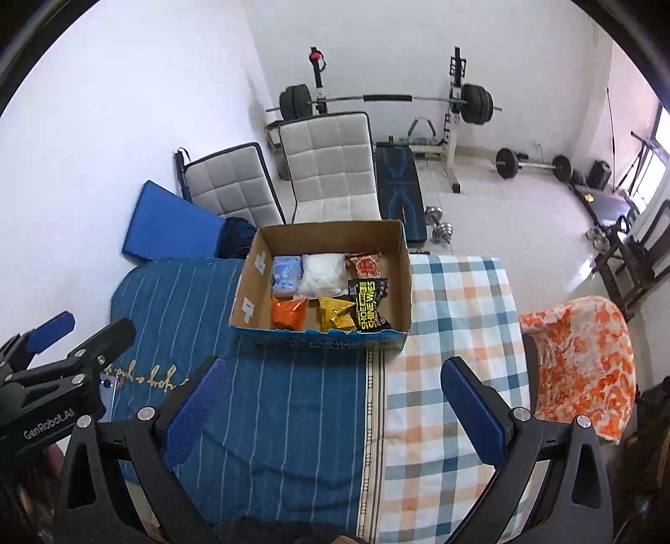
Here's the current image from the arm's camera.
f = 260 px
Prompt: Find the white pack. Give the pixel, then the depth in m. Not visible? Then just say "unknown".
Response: (323, 274), 0.596 m

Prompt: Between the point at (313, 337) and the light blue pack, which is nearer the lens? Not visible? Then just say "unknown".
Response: The point at (313, 337) is closer to the camera.

